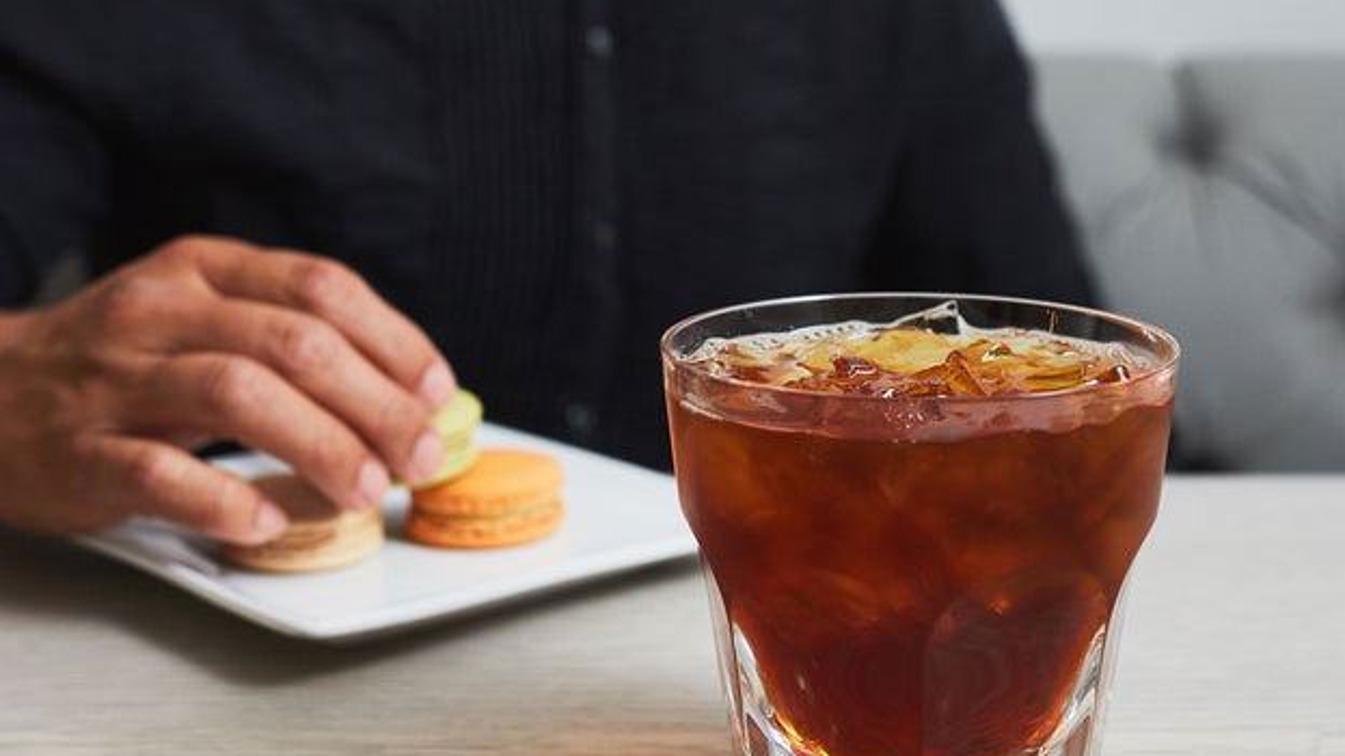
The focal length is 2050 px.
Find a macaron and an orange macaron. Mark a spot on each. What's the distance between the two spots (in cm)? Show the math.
Macaron: pixel (307, 532), depth ≈ 56.1 cm
Orange macaron: pixel (488, 502), depth ≈ 58.1 cm
Difference in the image plane ≈ 4.7 cm
Depth difference = 58.1 − 56.1 = 2.0 cm
Distance = √(difference in the image plane² + depth difference²) = √(4.7² + 2.0²) = 5.1 cm
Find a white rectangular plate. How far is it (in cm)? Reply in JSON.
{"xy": [419, 571], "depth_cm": 56.4}
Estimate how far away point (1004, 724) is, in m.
0.421
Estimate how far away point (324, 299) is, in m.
0.581
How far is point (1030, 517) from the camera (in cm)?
40.5
